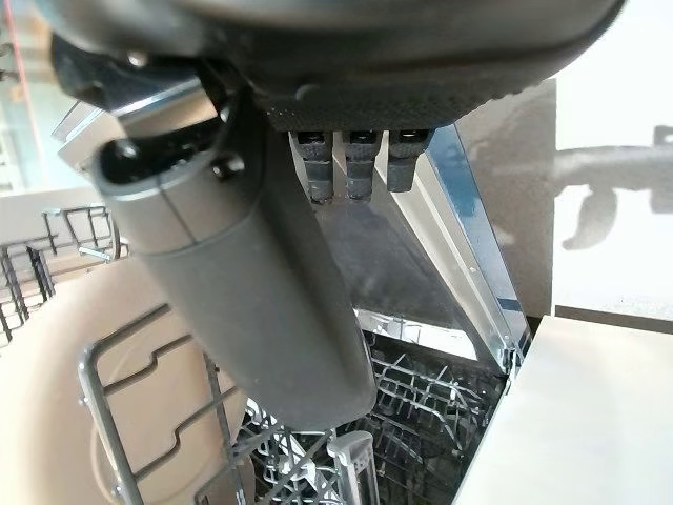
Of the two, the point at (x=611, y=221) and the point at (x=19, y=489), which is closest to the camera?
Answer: The point at (x=19, y=489) is closer to the camera.
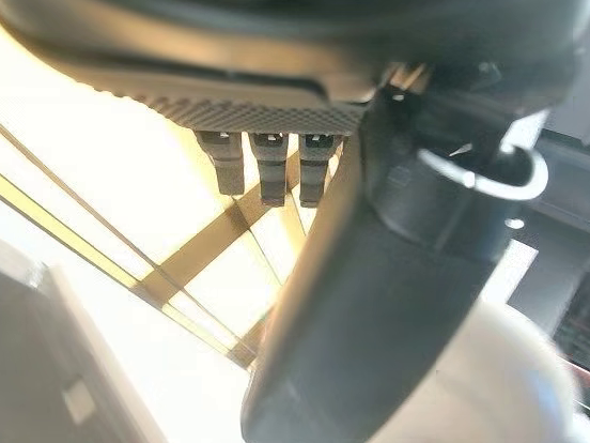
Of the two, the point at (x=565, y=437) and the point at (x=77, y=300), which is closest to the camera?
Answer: The point at (x=565, y=437) is closer to the camera.
